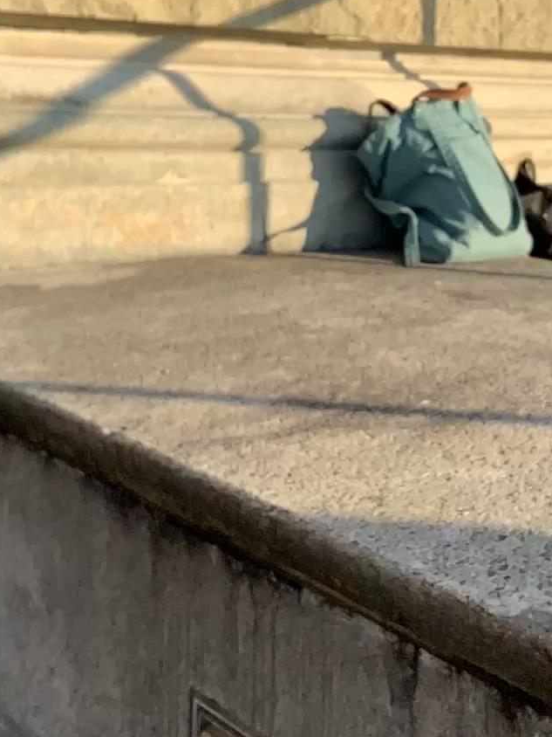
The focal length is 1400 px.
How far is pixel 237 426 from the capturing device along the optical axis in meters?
1.61

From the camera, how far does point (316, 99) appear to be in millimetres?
3053

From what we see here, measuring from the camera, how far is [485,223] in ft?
9.37

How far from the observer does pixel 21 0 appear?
8.61 ft

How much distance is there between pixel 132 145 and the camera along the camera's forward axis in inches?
106

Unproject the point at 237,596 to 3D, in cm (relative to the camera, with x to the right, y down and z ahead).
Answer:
(-4, 26, 166)

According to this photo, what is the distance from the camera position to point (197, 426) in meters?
1.62

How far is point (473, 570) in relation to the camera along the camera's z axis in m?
1.18

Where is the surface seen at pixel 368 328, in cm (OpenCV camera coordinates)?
(14, -6, 207)

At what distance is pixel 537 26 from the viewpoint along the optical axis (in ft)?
13.0

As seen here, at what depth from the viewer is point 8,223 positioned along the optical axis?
8.30 ft

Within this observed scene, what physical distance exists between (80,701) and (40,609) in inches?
6.0

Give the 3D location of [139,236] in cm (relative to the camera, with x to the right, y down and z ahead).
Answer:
(-26, -25, 266)
